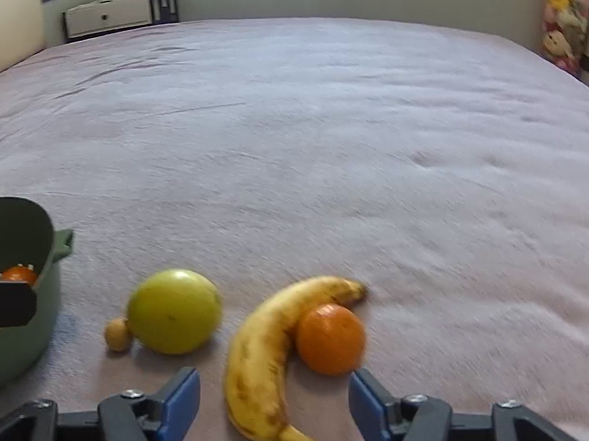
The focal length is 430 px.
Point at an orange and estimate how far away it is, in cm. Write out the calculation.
Position in the image: (331, 340)
Edge pixels: (305, 364), (357, 316)
Apparent size = √((357 − 305)² + (364 − 316)²) = 71 px
True size ≈ 4.8 cm
Depth = focal length × true size ÷ apparent size = 430 × 4.8 ÷ 71 = 29.1 cm
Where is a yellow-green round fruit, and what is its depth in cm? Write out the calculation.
Position in the image: (175, 310)
Edge pixels: (138, 285), (211, 338)
Apparent size = √((211 − 138)² + (338 − 285)²) = 90 px
True size ≈ 6.4 cm
Depth = focal length × true size ÷ apparent size = 430 × 6.4 ÷ 90 = 30.6 cm
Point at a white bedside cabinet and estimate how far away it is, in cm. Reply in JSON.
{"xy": [121, 15], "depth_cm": 165.4}
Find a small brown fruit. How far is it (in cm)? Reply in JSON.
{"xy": [116, 333], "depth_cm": 30.9}
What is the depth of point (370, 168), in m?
0.491
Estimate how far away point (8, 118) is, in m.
0.790
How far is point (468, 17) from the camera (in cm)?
183.6
